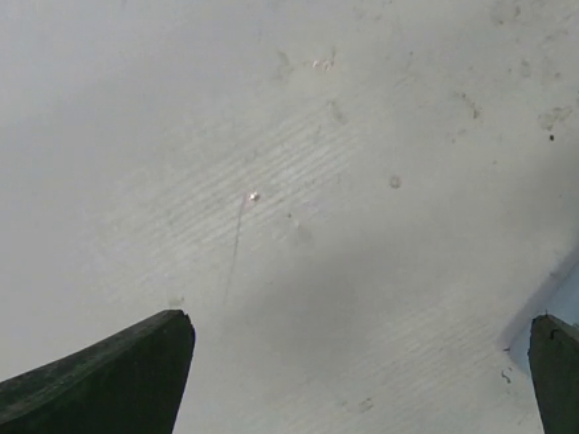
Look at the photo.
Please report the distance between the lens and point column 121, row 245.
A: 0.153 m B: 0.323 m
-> B: 0.323 m
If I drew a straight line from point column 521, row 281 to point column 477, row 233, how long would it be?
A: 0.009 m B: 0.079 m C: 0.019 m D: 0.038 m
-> D: 0.038 m
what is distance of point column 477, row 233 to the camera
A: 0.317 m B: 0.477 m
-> A: 0.317 m
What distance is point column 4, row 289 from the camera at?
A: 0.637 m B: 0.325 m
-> B: 0.325 m
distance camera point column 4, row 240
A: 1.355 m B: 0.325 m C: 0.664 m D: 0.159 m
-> B: 0.325 m
